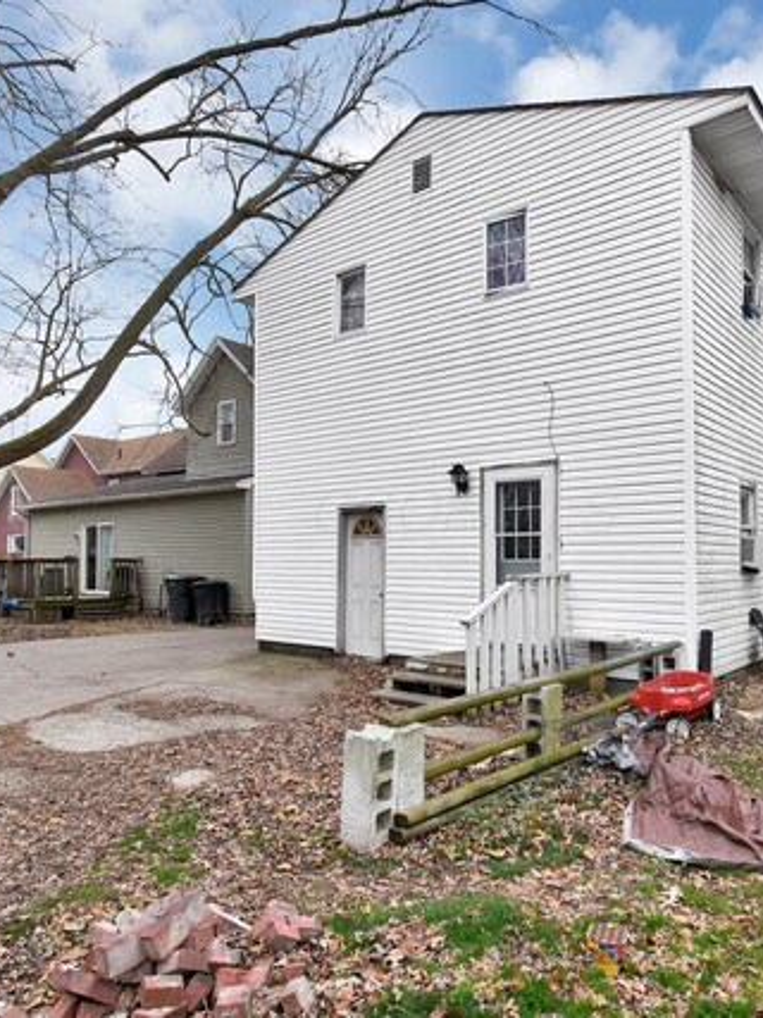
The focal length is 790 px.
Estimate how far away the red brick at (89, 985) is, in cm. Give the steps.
Edge pixels: (51, 972), (120, 998)
Real size ~ 28.1 cm
Size in the image = sqrt((120 - 51)**2 + (998 - 972)**2) = 74 px
Depth = focal length * real size / size in the image = 790 * 28.1 / 74 = 300.0 cm
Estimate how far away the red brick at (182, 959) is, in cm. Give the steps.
Edge pixels: (157, 966), (208, 966)
Real size ~ 20.1 cm
Size in the image = 208 - 157 = 51 px
Depth = focal length * real size / size in the image = 790 * 20.1 / 51 = 311.4 cm
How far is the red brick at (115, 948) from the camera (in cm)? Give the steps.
Edge pixels: (118, 927), (118, 981)
Real size ~ 20.7 cm
Size in the image = 981 - 927 = 54 px
Depth = focal length * real size / size in the image = 790 * 20.7 / 54 = 302.8 cm
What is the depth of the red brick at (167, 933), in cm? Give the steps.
Edge pixels: (146, 956), (193, 912)
Real size ~ 25.8 cm
Size in the image = sqrt((193 - 146)**2 + (956 - 912)**2) = 64 px
Depth = focal length * real size / size in the image = 790 * 25.8 / 64 = 318.5 cm
